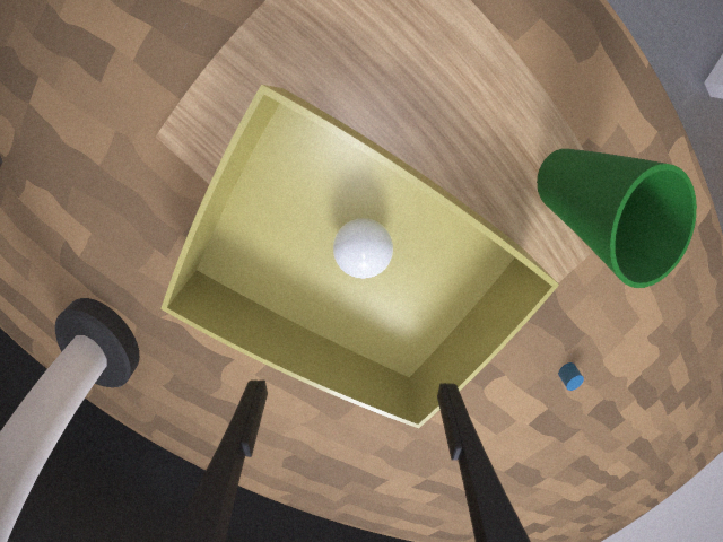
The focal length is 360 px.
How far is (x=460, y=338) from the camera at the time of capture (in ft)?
0.842

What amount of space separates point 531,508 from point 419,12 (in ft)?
2.140

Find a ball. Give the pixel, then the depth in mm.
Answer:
(363, 247), 200 mm

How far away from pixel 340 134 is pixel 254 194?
87 mm

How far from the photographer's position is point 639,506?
1.821 ft

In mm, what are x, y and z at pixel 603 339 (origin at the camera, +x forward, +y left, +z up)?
(292, -235, -66)

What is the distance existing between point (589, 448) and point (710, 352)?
221 mm

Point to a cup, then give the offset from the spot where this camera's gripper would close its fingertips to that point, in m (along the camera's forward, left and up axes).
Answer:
(644, 218), offset (0.045, -0.173, 0.074)

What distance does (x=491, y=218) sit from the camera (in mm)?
234

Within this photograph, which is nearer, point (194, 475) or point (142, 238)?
point (142, 238)

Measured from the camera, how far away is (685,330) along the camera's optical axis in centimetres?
29.7

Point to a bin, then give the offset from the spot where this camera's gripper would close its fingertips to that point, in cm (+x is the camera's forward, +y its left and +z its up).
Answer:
(330, 314), offset (13.7, 1.9, 1.1)

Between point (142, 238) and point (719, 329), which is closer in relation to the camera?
point (142, 238)

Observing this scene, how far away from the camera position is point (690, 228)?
0.441 feet

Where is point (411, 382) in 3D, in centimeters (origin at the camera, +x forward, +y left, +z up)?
(28.4, -4.1, -9.1)

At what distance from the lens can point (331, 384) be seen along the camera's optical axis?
9.09 inches

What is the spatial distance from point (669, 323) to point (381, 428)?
0.333m

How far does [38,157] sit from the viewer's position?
0.654 feet

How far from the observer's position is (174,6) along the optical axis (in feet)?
0.541

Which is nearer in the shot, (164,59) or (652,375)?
(164,59)

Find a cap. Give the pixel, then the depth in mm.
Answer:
(571,376), 288 mm
